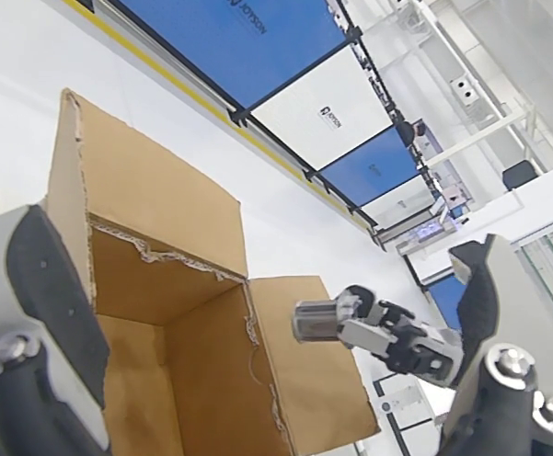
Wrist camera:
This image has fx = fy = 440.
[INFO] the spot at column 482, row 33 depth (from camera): 679.0 cm
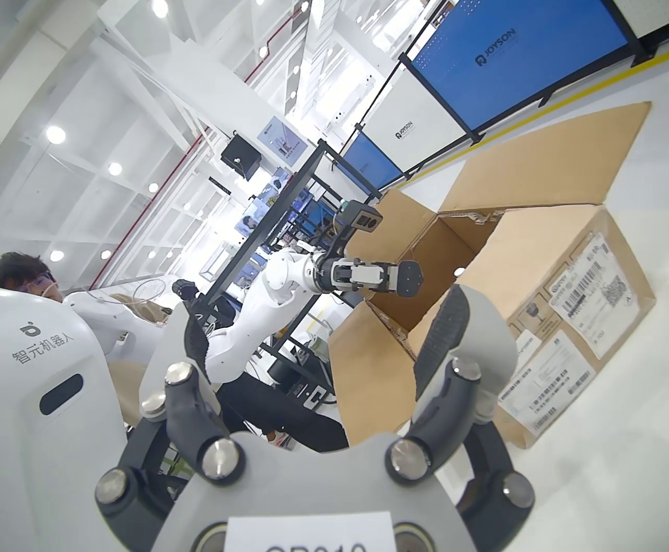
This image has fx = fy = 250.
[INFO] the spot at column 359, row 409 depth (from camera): 32.0 cm
